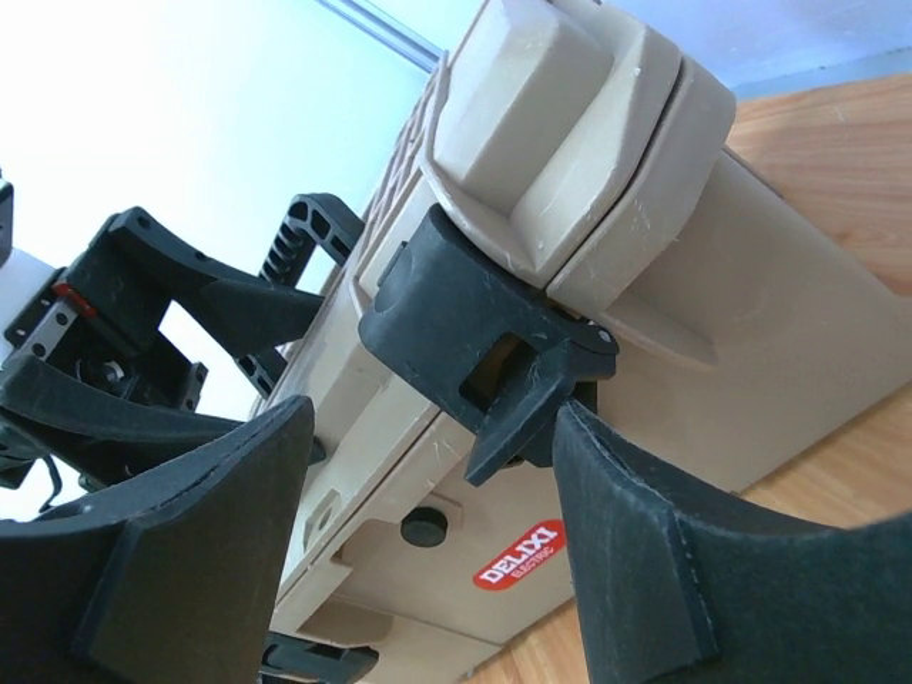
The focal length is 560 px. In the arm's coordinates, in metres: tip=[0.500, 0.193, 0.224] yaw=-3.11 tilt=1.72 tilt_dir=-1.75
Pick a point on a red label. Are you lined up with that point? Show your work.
Red label: at (520, 553)
Where the gripper would land if it went straight down: (506, 450)
Gap right in the image ~ -0.120 m (as if seen from straight overhead; perspective puts the point's pixel right of the landing spot)
Gap up in the image ~ 0.075 m (as if seen from straight overhead; perspective puts the point's pixel below the landing spot)
Image right, in the arm's axes = (cos(yaw), sin(yaw)) = (cos(-3.11), sin(-3.11)) = (-1.000, -0.032)
Image up, in the arm's axes = (-sin(yaw), cos(yaw)) = (0.032, -1.000)
Move = gap right * image right + gap up * image up = -0.120 * (-1.000, -0.032) + 0.075 * (0.032, -1.000) = (0.122, -0.071) m
Target = tip + move = (0.500, 0.193) + (0.122, -0.071) = (0.622, 0.122) m
Length of the move = sqrt(0.122**2 + (-0.071)**2) = 0.141 m
Lined up (within 0.02 m)? 0.141 >= 0.02, so no
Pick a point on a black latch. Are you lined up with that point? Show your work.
Black latch: at (485, 335)
Where the gripper would land if it went straight down: (506, 450)
Gap right in the image ~ 0.014 m (as if seen from straight overhead; perspective puts the point's pixel left of the landing spot)
Gap up in the image ~ 0.028 m
Image right, in the arm's axes = (cos(yaw), sin(yaw)) = (cos(-3.11), sin(-3.11)) = (-1.000, -0.032)
Image up, in the arm's axes = (-sin(yaw), cos(yaw)) = (0.032, -1.000)
Move = gap right * image right + gap up * image up = 0.014 * (-1.000, -0.032) + 0.028 * (0.032, -1.000) = (-0.013, -0.028) m
Target = tip + move = (0.500, 0.193) + (-0.013, -0.028) = (0.487, 0.165) m
Length of the move = sqrt((-0.013)**2 + (-0.028)**2) = 0.031 m
Lined up (within 0.02 m)? 0.031 >= 0.02, so no
